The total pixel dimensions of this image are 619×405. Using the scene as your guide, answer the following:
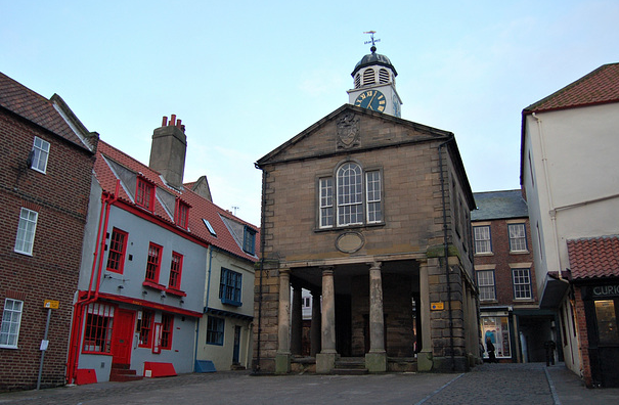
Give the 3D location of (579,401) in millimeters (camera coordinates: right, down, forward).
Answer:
(5760, 4243, 11614)

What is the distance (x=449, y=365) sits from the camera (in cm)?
1859

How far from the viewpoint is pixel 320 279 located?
81.9ft

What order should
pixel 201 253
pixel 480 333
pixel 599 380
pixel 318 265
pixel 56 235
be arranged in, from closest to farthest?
pixel 599 380, pixel 56 235, pixel 318 265, pixel 201 253, pixel 480 333

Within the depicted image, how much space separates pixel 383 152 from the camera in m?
22.0

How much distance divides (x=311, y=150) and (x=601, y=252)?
11940 mm

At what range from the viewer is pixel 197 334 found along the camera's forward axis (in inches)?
1015

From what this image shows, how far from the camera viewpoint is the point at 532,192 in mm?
21155

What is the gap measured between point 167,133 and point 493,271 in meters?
22.8

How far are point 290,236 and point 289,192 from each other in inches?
76.9

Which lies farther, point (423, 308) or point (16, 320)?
point (423, 308)

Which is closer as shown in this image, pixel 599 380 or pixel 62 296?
pixel 599 380

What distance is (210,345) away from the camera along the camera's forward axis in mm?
26732

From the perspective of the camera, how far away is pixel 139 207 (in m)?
21.5

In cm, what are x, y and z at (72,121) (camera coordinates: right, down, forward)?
(-871, -299, 1977)

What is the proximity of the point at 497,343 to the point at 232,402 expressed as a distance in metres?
26.5

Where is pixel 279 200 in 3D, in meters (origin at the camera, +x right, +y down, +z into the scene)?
(-1.27, -0.07, 23.19)

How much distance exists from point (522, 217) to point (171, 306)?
79.8 ft

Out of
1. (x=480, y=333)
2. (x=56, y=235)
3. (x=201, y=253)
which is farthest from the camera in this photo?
(x=480, y=333)

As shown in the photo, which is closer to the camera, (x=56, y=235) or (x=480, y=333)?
(x=56, y=235)

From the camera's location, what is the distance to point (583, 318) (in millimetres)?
14447

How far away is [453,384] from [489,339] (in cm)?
1936

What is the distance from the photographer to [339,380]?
17273 millimetres
